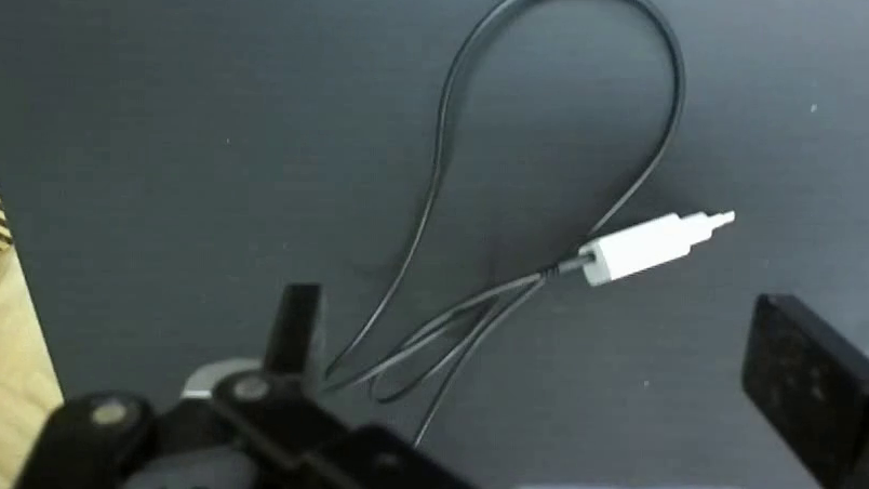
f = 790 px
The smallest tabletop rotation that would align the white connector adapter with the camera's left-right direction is 28 degrees.
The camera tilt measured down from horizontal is 63 degrees.
